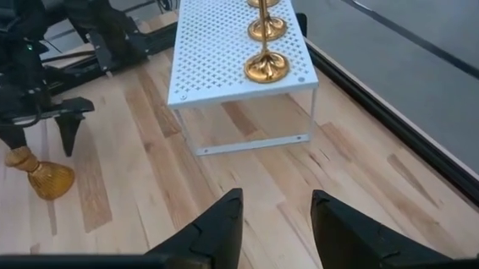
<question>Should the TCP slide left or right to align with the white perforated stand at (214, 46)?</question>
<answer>left</answer>
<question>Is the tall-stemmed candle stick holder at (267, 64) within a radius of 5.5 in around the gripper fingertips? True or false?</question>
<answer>false</answer>
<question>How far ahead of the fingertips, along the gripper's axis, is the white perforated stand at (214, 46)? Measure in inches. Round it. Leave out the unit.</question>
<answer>16</answer>
